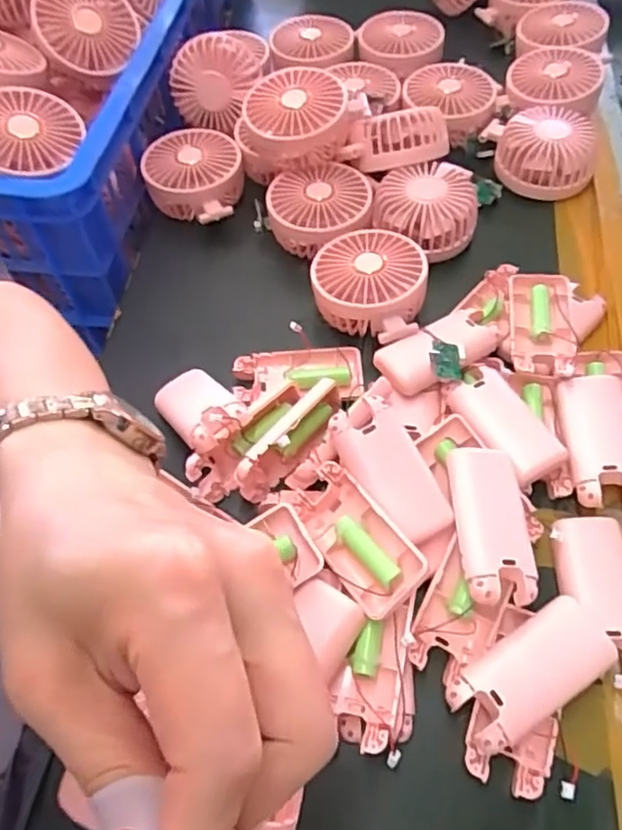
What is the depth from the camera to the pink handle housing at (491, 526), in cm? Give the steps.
Opposite edges: (469, 447), (495, 604)
True size parallel to the image plane ≈ 9.6 cm
Size in pixels = √((495 - 469)² + (604 - 447)²) = 159 px
Focal length ≈ 630 px
Depth = focal length × true size / size in pixels = 630 × 9.6 / 159 = 38.0 cm
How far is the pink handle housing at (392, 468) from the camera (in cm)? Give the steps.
Opposite edges: (343, 414), (449, 534)
True size parallel to the image plane ≈ 9.9 cm
Size in pixels = √((449 - 343)² + (534 - 414)²) = 160 px
Depth = focal length × true size / size in pixels = 630 × 9.9 / 160 = 39.0 cm
